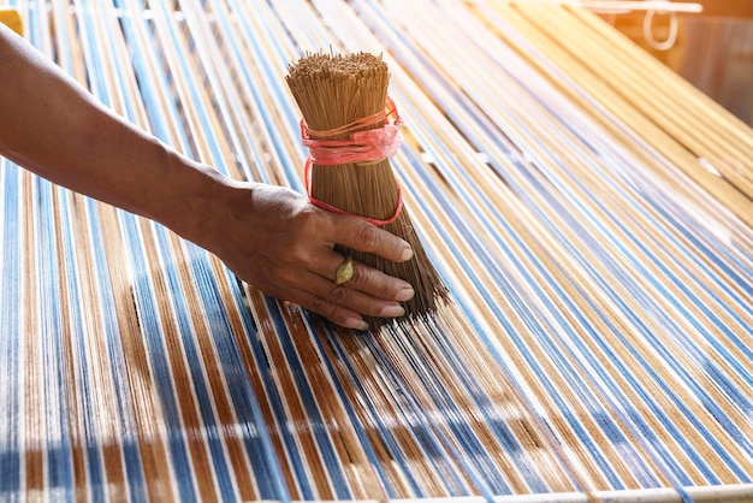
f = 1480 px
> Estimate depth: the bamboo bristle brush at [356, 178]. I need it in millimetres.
1177 millimetres.
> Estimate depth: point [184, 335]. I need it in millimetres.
1174 millimetres.
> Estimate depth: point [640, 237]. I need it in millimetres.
1396 millimetres.
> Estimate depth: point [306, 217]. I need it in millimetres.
1167 millimetres.
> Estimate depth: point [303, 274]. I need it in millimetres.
1179 millimetres.
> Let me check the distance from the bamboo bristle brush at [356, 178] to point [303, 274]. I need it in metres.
0.087 metres.
